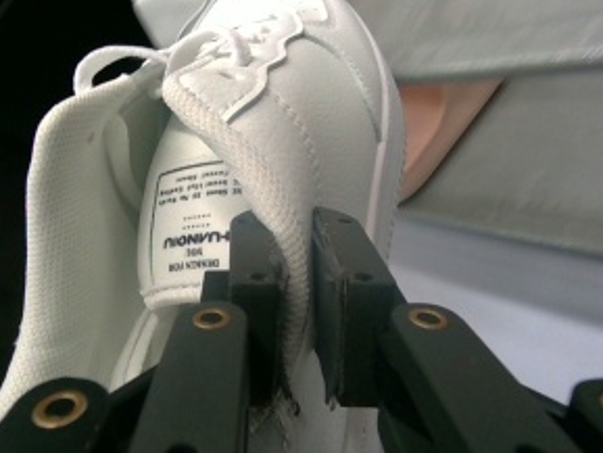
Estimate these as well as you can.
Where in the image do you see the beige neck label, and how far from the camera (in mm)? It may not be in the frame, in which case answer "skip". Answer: skip
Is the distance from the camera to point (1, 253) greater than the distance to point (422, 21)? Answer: Yes
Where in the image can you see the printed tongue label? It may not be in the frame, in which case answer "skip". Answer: (190, 224)
